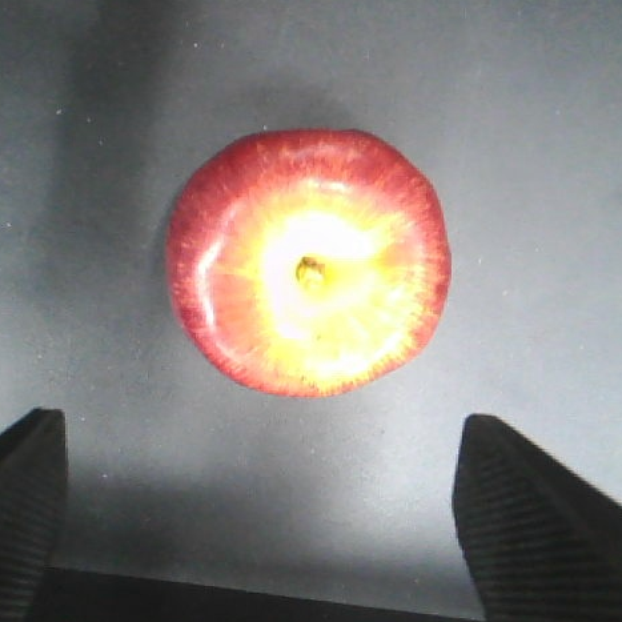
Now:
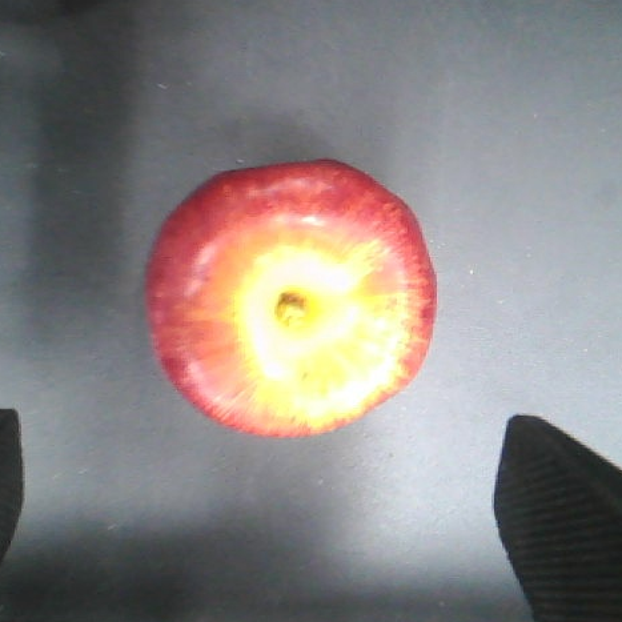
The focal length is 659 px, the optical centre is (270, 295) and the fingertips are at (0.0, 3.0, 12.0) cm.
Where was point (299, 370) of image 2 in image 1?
[313, 332]
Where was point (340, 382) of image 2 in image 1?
[351, 347]
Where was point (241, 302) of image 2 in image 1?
[264, 260]
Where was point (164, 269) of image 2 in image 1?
[191, 221]
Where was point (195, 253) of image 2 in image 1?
[223, 208]
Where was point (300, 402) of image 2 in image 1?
[311, 363]
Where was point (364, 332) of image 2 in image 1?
[379, 300]
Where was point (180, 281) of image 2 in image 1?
[206, 234]
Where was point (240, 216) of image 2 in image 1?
[272, 175]
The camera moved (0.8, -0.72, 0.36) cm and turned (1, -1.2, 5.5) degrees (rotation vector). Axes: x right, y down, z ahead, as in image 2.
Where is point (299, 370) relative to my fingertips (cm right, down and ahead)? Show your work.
Same point in image 1: (313, 332)
Lens distortion: small
Without the rotation = (313, 332) rotated by (-1, 1.2, -5.5) degrees = (331, 339)
Shift in x = 331 - 299 = 32 px
Pixels from centre = 331 - 270 = 61 px
Depth = (focal length * move right - pixels from centre * move ahead) / shift = (659 * 0.8 - 61 * 0.36) / 32 = (527.2 - 21.96) / 32 = 505.24 / 32 = 15.8 cm
Right of the camera = (x - centre x) * depth / focal length = (299 - 270) * 15.8 / 659 = 0.7 cm
Down from the camera = (y - centre y) * depth / focal length = (370 - 295) * 15.8 / 659 = 1.8 cm
Offset = (right, down, depth) - fingertips = (0.7, 1.8, 15.8) - (0.0, 3.0, 12.0) = (0.7, -1.2, 3.8) cm
Is that point where the fingertips would close? no
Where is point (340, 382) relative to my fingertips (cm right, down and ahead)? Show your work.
Same point in image 1: (351, 347)
Lens distortion: small
Without the rotation = (351, 347) rotated by (-1, 1.2, -5.5) degrees = (370, 350)
Shift in y = 350 - 382 = -32 px
Pixels from centre = 350 - 295 = 55 px
Depth = (focal length * move down - pixels from centre * move ahead) / shift = (659 * (-0.72) - 55 * 0.36) / (-32) = (-474.48 - 19.8) / (-32) = -494.28 / (-32) = 15.4 cm
Right of the camera = (x - centre x) * depth / focal length = (340 - 270) * 15.4 / 659 = 1.6 cm
Down from the camera = (y - centre y) * depth / focal length = (382 - 295) * 15.4 / 659 = 2.0 cm
Offset = (right, down, depth) - fingertips = (1.6, 2.0, 15.4) - (0.0, 3.0, 12.0) = (1.6, -1.0, 3.4) cm
Is that point where the fingertips would close? no
